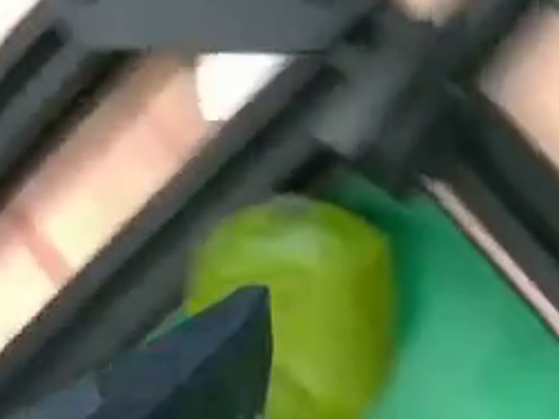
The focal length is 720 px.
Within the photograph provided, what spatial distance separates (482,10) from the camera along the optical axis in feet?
0.42

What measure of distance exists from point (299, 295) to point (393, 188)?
0.100ft

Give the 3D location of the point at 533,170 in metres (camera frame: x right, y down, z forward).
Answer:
(0.054, -0.008, 0.146)

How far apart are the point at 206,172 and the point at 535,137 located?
0.252 feet

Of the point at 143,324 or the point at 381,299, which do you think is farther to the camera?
the point at 143,324

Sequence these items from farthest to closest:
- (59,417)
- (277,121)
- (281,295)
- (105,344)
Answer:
(105,344), (277,121), (281,295), (59,417)

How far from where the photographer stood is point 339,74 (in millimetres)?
158

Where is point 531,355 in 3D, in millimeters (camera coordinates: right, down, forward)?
(61, 36, 170)

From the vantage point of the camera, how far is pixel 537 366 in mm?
170

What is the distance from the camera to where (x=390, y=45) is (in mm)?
149

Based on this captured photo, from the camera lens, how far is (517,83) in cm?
16.1

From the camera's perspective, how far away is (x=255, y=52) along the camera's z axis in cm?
16.3

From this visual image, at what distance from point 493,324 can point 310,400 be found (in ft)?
0.18

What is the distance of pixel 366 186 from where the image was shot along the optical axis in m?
0.18

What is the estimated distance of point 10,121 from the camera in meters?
0.19

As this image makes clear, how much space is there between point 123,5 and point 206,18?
0.068 ft

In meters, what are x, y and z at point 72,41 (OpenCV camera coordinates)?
(-0.049, -0.041, 0.183)

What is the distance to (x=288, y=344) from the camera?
142 mm

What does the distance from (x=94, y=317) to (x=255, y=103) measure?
2.68 inches

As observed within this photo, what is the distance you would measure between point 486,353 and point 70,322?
104mm

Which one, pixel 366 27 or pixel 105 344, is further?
pixel 105 344

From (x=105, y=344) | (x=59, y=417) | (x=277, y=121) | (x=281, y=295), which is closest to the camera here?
(x=59, y=417)

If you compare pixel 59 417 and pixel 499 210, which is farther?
pixel 499 210
